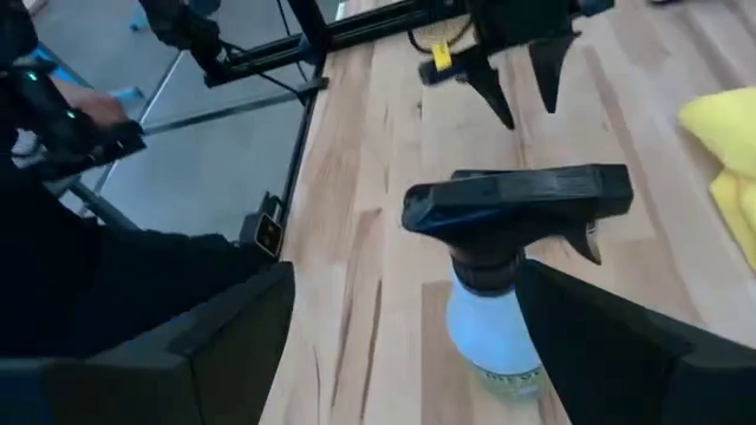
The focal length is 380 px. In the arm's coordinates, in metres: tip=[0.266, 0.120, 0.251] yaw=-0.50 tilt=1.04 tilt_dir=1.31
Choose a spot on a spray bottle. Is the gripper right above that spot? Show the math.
Spray bottle: at (487, 211)
Where the gripper would land: (512, 415)
Error right in the picture: about 0.022 m (measured in the arm's xy plane; from this camera angle, the point appears left of the landing spot)
Error up in the picture: about 0.033 m
Picture right, in the arm's axes = (cos(yaw), sin(yaw)) = (cos(-0.50), sin(-0.50)) = (0.878, -0.479)
Picture up, in the arm's axes = (-sin(yaw), cos(yaw)) = (0.479, 0.878)
Move = error right * picture right + error up * picture up = 0.022 * (0.878, -0.479) + 0.033 * (0.479, 0.878) = (0.035, 0.018) m
Goal = tip + move = (0.266, 0.120) + (0.035, 0.018) = (0.301, 0.138) m
Length of the move = sqrt(0.035^2 + 0.018^2) = 0.039 m
Lined up (within 0.02 m)? 0.039 >= 0.02, so no
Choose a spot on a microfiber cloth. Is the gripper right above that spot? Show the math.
Microfiber cloth: at (717, 117)
Where the gripper would land: (512, 415)
Error right in the picture: about 0.236 m
Error up in the picture: about 0.235 m
Picture right, in the arm's axes = (cos(yaw), sin(yaw)) = (cos(-0.50), sin(-0.50)) = (0.878, -0.479)
Picture up, in the arm's axes = (-sin(yaw), cos(yaw)) = (0.479, 0.878)
Move = error right * picture right + error up * picture up = 0.236 * (0.878, -0.479) + 0.235 * (0.479, 0.878) = (0.320, 0.093) m
Goal = tip + move = (0.266, 0.120) + (0.320, 0.093) = (0.586, 0.213) m
Length of the move = sqrt(0.320^2 + 0.093^2) = 0.333 m
Lined up (within 0.02 m)? 0.333 >= 0.02, so no
